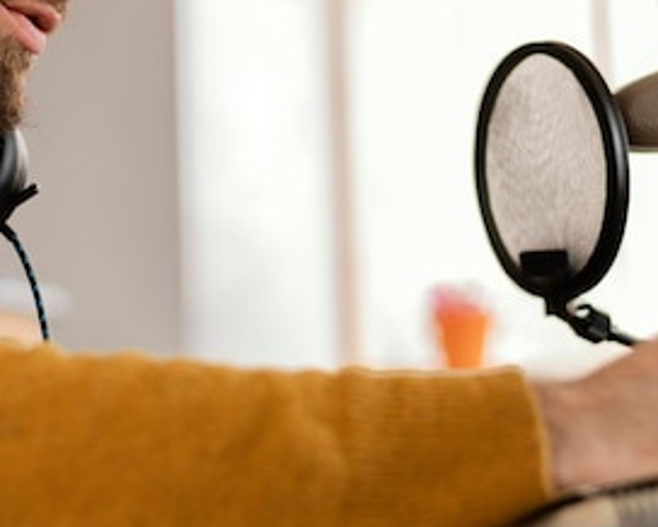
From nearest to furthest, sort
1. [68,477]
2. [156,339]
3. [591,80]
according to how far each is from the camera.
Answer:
[68,477]
[591,80]
[156,339]

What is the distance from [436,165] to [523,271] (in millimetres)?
4333

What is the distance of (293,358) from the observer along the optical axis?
5.14m

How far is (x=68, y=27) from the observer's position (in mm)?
4796

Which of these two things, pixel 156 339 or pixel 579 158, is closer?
pixel 579 158

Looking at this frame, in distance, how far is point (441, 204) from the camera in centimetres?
526

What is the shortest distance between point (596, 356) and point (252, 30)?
4.19 feet

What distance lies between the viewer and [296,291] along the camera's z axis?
17.0 ft

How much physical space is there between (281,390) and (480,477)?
8 cm

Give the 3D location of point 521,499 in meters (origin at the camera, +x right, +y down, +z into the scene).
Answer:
(0.07, 0.09, 0.71)

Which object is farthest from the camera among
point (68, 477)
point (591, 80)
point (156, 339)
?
point (156, 339)

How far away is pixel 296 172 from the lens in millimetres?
5235

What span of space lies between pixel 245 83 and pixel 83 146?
50 cm

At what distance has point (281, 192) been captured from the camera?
16.9 ft

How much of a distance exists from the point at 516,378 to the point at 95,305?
4.07m

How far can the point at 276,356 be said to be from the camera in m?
5.07

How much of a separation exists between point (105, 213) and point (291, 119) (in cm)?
73

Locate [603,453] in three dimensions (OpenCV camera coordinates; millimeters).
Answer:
(102, 70, 705)

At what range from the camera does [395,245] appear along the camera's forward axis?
17.5 ft

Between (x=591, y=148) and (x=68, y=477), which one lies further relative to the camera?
(x=591, y=148)

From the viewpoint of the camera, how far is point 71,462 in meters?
0.70

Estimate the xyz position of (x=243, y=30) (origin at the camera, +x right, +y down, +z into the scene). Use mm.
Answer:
(-231, -629, 4995)

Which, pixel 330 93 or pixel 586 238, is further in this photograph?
pixel 330 93
